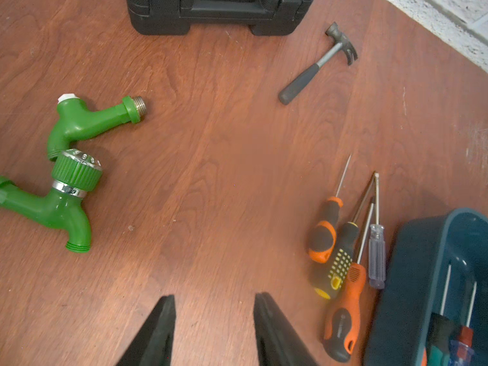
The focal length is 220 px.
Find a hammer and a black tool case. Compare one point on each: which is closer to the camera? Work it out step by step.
Hammer: pixel (342, 45), depth ≈ 34.9 cm
Black tool case: pixel (166, 3), depth ≈ 24.0 cm
Compare the depths: 24.0 < 34.9
Closer: black tool case
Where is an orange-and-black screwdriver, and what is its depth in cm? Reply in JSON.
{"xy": [323, 236], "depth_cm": 25.9}
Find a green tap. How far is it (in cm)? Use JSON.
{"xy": [80, 124], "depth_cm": 21.9}
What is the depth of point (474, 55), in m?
0.463
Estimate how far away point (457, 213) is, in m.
0.261
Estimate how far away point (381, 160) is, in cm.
33.5
